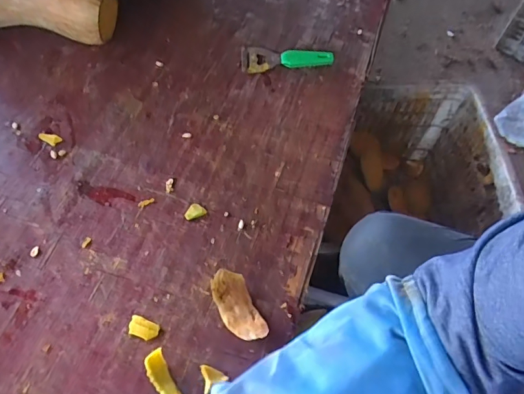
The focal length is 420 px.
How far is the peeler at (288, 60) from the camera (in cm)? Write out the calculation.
Opposite edges: (241, 59), (333, 64)
Real size ≈ 15.1 cm
Size in the image = sqrt((333 - 241)^2 + (64 - 59)^2) = 92 px
Depth = focal length * real size / size in the image = 420 * 15.1 / 92 = 68.9 cm
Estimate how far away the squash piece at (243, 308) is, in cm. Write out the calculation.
Opposite edges: (218, 269), (254, 340)
Real size ≈ 9.1 cm
Size in the image = sqrt((254 - 218)^2 + (340 - 269)^2) = 80 px
Depth = focal length * real size / size in the image = 420 * 9.1 / 80 = 47.8 cm
